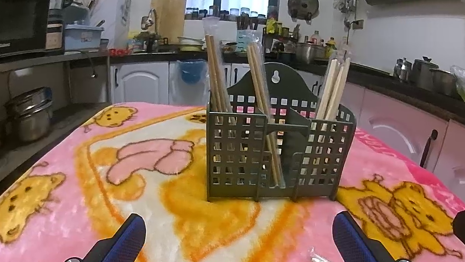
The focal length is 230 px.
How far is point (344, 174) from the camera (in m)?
0.356
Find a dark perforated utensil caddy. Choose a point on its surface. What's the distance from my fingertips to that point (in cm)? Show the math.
Where the fingertips would meet: pixel (235, 214), depth ≈ 13.1 cm
Dark perforated utensil caddy: pixel (313, 148), depth ≈ 25.9 cm
Ahead = object depth - fingertip depth = 25.9 - 13.1 = 12.8 cm
Right of the fingertips ≈ 9.1 cm
Down from the fingertips ≈ -4.2 cm
Total distance = sqrt(ahead^2 + right^2 + down^2) = sqrt(12.8^2 + 9.1^2 + (-4.2)^2) = 16.3 cm
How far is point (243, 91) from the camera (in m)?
0.296
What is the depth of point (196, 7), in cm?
178.9
